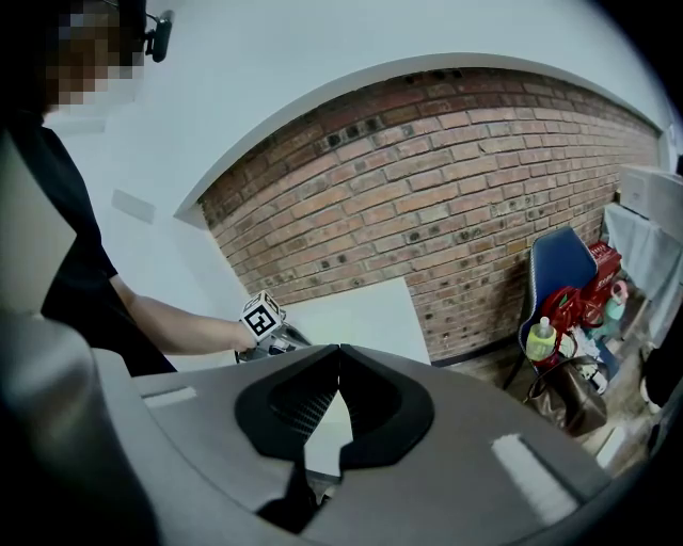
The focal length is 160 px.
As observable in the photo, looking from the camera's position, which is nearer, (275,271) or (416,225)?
(416,225)

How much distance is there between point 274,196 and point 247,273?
0.432 metres

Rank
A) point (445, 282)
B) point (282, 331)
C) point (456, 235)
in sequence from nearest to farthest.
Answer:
1. point (282, 331)
2. point (456, 235)
3. point (445, 282)

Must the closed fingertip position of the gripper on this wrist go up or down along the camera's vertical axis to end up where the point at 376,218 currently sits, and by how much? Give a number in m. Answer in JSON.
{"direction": "up", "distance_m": 0.234}

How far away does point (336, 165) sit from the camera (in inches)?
19.47

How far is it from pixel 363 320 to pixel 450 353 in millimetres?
780

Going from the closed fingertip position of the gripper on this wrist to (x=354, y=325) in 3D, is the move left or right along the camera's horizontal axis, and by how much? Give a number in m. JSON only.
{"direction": "right", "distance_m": 0.047}

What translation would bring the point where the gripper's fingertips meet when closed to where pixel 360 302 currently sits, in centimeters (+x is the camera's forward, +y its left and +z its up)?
(50.5, -7.4, -7.8)

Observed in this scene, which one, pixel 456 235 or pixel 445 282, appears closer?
pixel 456 235

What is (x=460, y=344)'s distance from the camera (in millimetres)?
791

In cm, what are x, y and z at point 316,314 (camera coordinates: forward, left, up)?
(65.9, 11.1, -19.2)

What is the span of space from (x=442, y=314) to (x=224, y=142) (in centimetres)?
111.1

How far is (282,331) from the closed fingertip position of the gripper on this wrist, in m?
0.289

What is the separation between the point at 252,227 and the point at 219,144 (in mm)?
359

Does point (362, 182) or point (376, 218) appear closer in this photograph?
point (362, 182)

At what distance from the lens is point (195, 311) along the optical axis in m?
0.588

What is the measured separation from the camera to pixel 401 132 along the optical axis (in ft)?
1.353

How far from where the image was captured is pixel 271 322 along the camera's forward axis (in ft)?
1.007

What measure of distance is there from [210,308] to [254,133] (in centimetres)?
76.7

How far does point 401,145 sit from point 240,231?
742 millimetres

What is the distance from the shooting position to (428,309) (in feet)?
2.287

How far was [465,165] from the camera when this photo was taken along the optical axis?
1.365ft

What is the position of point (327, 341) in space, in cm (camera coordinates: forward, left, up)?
(50.2, 5.2, -24.2)

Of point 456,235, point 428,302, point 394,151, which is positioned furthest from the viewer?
point 428,302

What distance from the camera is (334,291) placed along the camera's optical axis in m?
0.726

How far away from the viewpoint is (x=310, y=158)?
49.3cm

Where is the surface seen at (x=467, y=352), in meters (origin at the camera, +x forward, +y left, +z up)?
(0.815, -0.808, -0.543)
